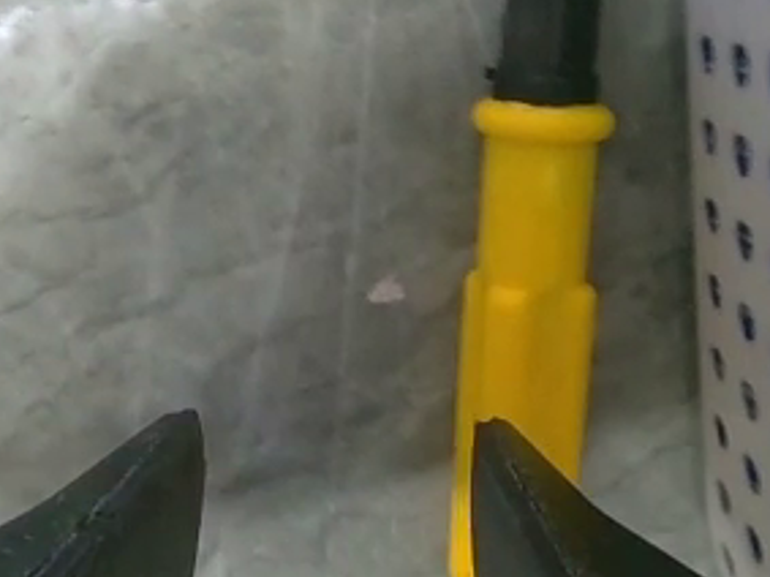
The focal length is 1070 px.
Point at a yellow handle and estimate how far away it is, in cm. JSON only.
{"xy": [526, 295], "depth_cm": 14.8}
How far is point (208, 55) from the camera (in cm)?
14.6
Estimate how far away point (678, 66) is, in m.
0.16
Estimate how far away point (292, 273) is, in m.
0.16
